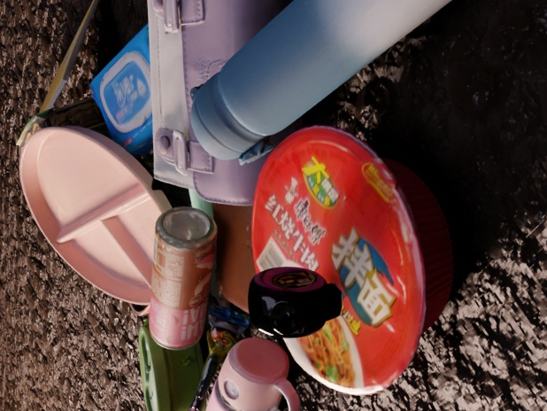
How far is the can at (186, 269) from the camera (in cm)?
78.6
